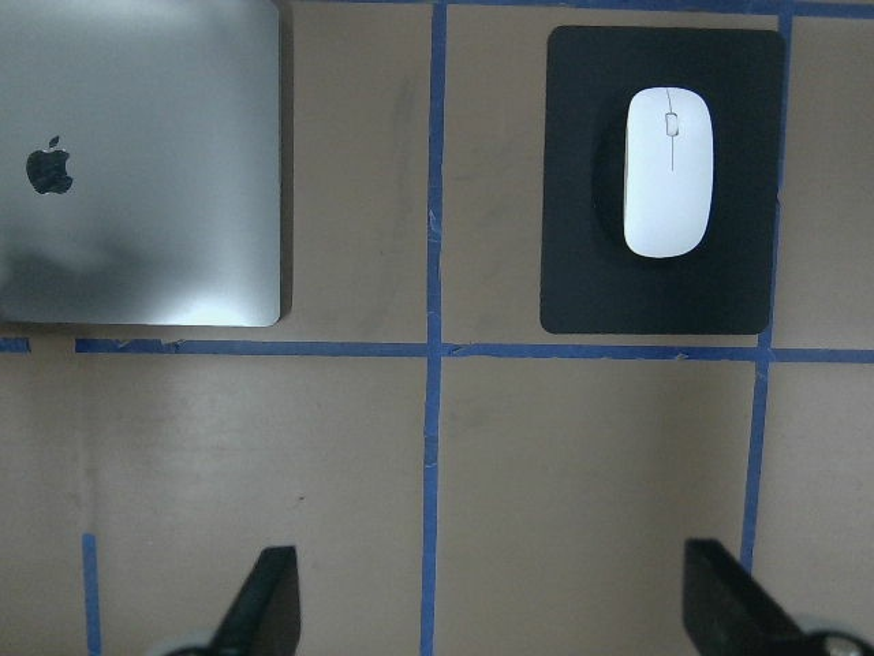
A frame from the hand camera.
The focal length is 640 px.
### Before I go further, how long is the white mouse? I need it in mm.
Maybe 110 mm.

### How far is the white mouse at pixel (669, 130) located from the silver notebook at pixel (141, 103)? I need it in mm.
Straight line: 346 mm.

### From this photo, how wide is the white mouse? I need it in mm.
Around 56 mm, I'd say.

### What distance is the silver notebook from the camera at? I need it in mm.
Somewhere near 418 mm.

